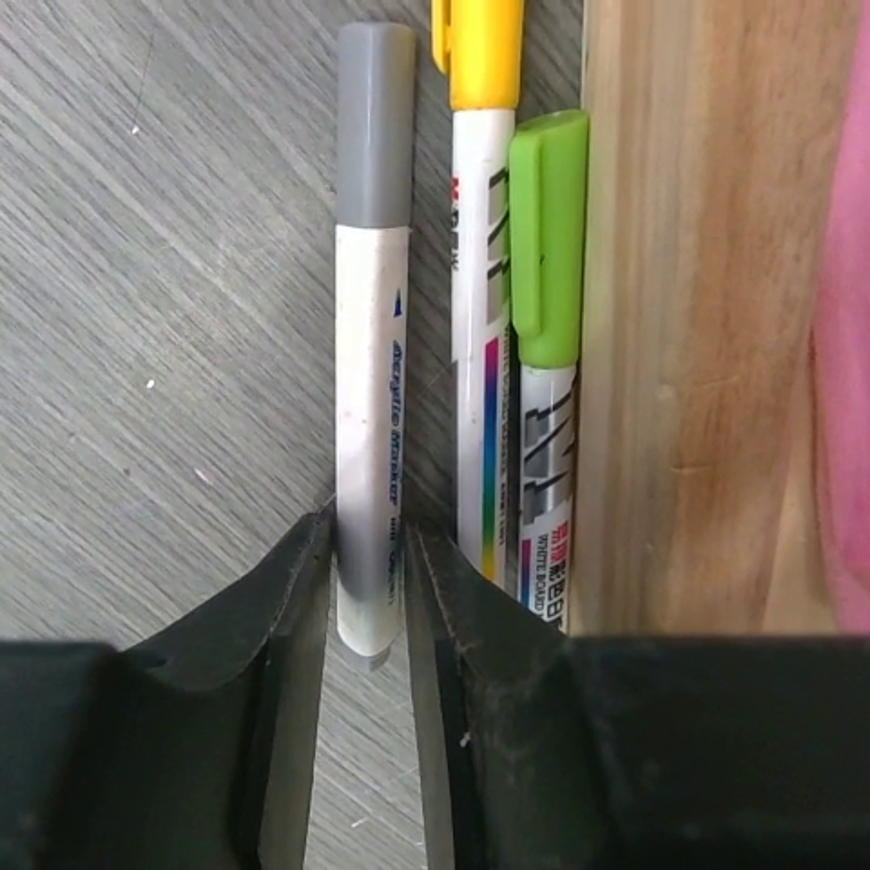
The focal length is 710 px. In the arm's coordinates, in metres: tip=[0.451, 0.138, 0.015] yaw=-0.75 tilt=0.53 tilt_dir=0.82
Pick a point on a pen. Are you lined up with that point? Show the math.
Pen: at (376, 53)
Spot straight below the gripper: (366, 528)
Gap right in the image ≈ 0.002 m
Gap up in the image ≈ 0.087 m
Image right, in the arm's axes = (cos(yaw), sin(yaw)) = (cos(-0.75), sin(-0.75)) = (0.732, -0.682)
Image up, in the arm's axes = (-sin(yaw), cos(yaw)) = (0.682, 0.732)
Move = gap right * image right + gap up * image up = 0.002 * (0.732, -0.682) + 0.087 * (0.682, 0.732) = (0.061, 0.062) m
New position = tip + move = (0.451, 0.138) + (0.061, 0.062) = (0.512, 0.200) m
Length of the move = sqrt(0.061^2 + 0.062^2) = 0.087 m
Lined up (within 0.02 m)? 0.087 >= 0.02, so no
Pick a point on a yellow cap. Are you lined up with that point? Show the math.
Yellow cap: at (477, 35)
Spot straight below the gripper: (366, 528)
Gap right in the image ≈ 0.018 m
Gap up in the image ≈ 0.089 m
Image right, in the arm's axes = (cos(yaw), sin(yaw)) = (cos(-0.75), sin(-0.75)) = (0.732, -0.682)
Image up, in the arm's axes = (-sin(yaw), cos(yaw)) = (0.682, 0.732)
Move = gap right * image right + gap up * image up = 0.018 * (0.732, -0.682) + 0.089 * (0.682, 0.732) = (0.074, 0.053) m
New position = tip + move = (0.451, 0.138) + (0.074, 0.053) = (0.525, 0.191) m
Length of the move = sqrt(0.074^2 + 0.053^2) = 0.091 m
Lined up (within 0.02 m)? 0.091 >= 0.02, so no
